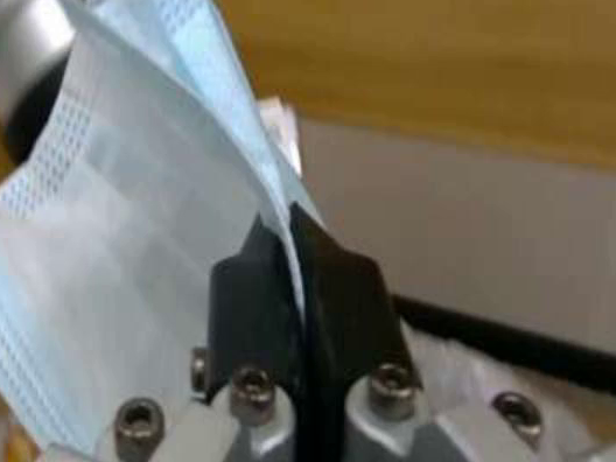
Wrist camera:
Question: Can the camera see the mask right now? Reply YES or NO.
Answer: YES.

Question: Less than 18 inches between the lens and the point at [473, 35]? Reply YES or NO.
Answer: YES.

